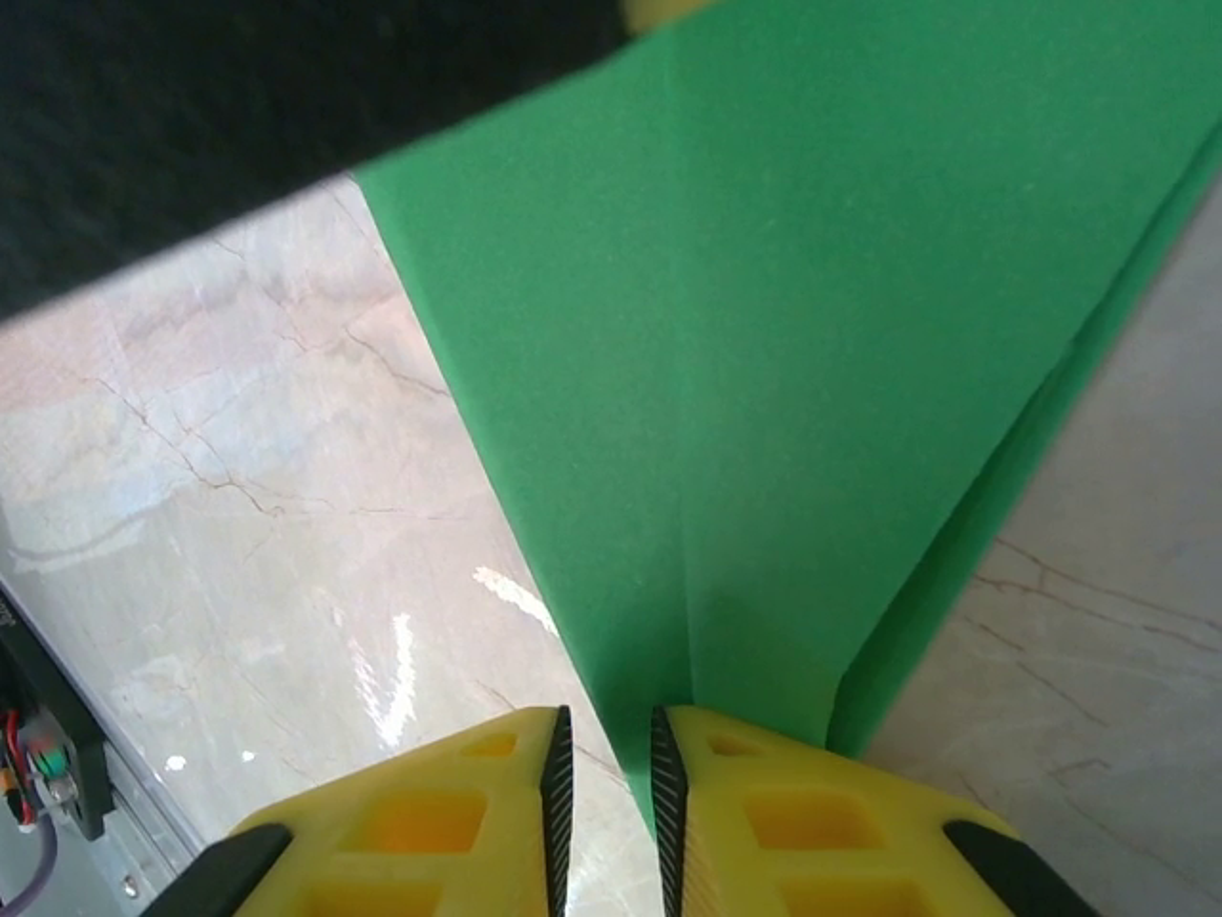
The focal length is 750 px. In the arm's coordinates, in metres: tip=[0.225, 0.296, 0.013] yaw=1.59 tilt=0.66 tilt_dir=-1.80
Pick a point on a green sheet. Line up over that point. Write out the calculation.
Green sheet: at (770, 291)
Going straight down, the gripper lands at: (638, 722)
Gap right in the picture ≈ 0.016 m
Gap up in the picture ≈ 0.056 m
Picture right, in the arm's axes = (cos(yaw), sin(yaw)) = (cos(1.59), sin(1.59)) = (-0.019, 1.000)
Picture up, in the arm's axes = (-sin(yaw), cos(yaw)) = (-1.000, -0.019)
Move = gap right · picture right + gap up · picture up = 0.016 · (-0.019, 1.000) + 0.056 · (-1.000, -0.019) = (-0.056, 0.015) m
Target = tip + move = (0.225, 0.296) + (-0.056, 0.015) = (0.169, 0.311) m
Distance to move = √((-0.056)² + 0.015²) = 0.058 m
Lined up before the move (within 0.02 m)? 0.058 ≥ 0.02, so no
